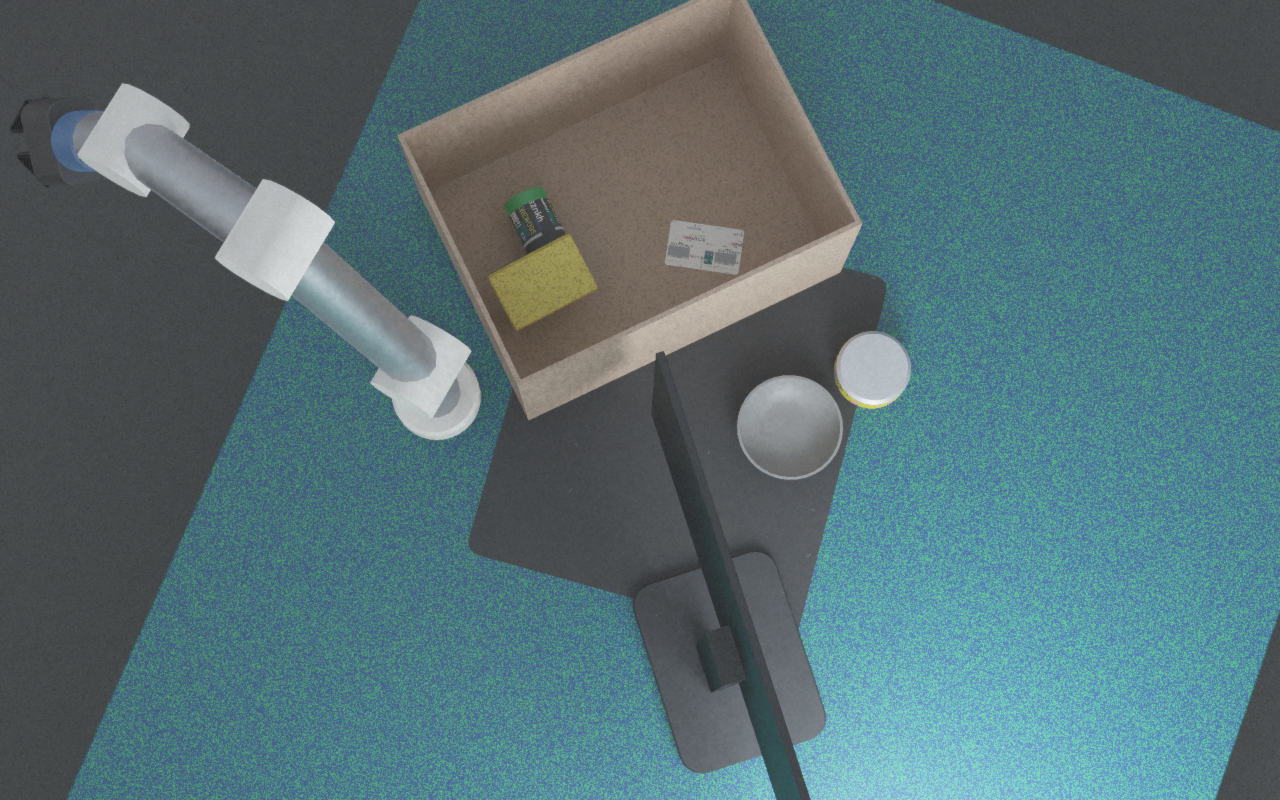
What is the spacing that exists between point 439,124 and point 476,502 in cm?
43.5

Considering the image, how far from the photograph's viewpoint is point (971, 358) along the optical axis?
2.273 m

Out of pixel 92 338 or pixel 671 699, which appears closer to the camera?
pixel 671 699

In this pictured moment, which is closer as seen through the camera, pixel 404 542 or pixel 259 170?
pixel 404 542

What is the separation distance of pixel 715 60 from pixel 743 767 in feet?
2.697

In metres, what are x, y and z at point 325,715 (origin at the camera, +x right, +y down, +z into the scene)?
(-0.351, 0.352, 2.200)

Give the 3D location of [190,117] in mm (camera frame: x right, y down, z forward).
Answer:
(-689, -433, 3018)

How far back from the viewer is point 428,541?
7.327ft

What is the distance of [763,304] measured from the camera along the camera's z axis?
7.393ft

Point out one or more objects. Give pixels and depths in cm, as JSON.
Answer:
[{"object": "sponge", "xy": [542, 282], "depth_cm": 219.5}, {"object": "monitor", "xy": [730, 649], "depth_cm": 193.6}]

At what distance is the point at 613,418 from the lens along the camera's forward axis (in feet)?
7.408

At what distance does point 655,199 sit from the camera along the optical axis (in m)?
2.299

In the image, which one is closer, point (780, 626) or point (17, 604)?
point (780, 626)

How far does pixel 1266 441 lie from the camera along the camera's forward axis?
2259mm

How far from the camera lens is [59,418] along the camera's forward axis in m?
2.938

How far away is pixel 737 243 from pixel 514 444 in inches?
13.73

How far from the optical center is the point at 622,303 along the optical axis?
7.473 ft

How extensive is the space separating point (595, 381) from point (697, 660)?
333 millimetres
